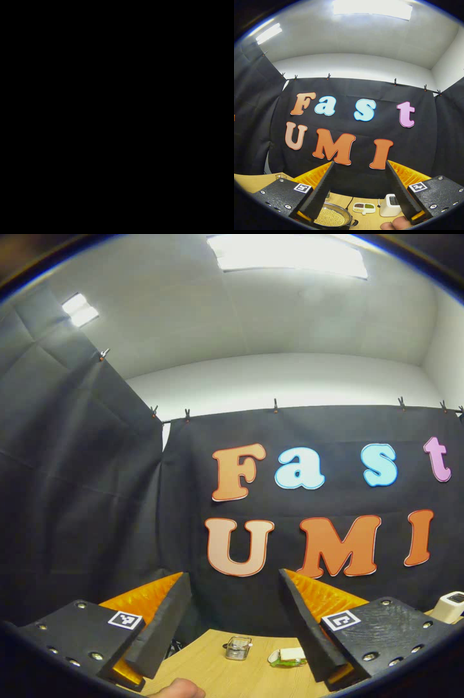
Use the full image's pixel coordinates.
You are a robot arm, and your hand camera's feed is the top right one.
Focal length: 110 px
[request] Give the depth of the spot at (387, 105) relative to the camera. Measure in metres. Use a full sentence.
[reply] Measured from the camera, the spot at (387, 105) is 0.801 metres away.
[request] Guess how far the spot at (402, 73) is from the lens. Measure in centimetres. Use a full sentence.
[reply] The spot at (402, 73) lies at roughly 152.7 centimetres from the camera.
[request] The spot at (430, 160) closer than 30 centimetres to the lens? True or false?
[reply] False.
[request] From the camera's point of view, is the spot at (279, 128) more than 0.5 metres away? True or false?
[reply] True.
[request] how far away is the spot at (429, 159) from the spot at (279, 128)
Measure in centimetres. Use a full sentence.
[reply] Measured in 3D, the distance from the spot at (279, 128) to the spot at (429, 159) is 148.6 centimetres.
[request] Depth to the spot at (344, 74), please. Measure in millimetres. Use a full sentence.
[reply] From where the picture was taken, the spot at (344, 74) is about 1648 millimetres away.
